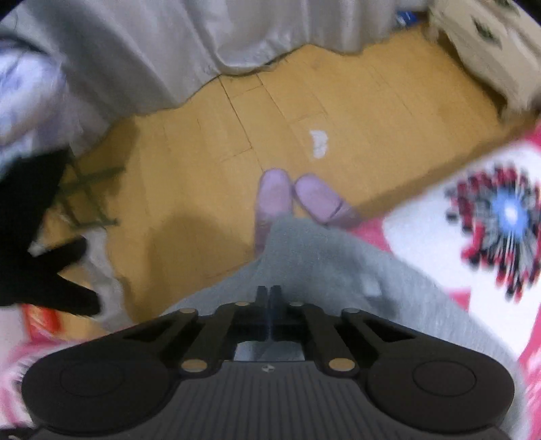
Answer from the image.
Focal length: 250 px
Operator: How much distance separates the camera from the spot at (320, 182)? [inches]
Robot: 22.7 inches.
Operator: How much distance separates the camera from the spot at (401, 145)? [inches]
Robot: 22.7 inches.
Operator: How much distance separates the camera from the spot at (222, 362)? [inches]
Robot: 2.2 inches.
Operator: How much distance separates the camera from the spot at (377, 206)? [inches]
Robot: 22.1 inches.
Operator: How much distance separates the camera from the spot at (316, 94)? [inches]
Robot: 25.3 inches.
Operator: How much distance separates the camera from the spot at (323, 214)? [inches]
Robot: 21.9 inches.
